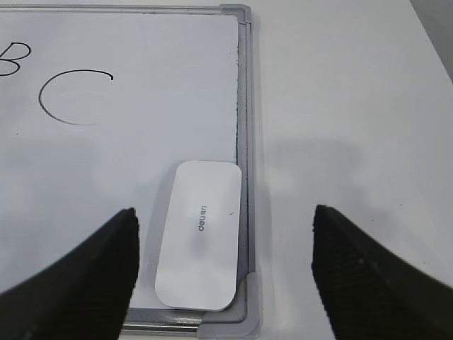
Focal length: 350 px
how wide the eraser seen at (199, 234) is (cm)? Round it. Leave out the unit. 6
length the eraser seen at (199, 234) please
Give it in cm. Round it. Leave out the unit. 13
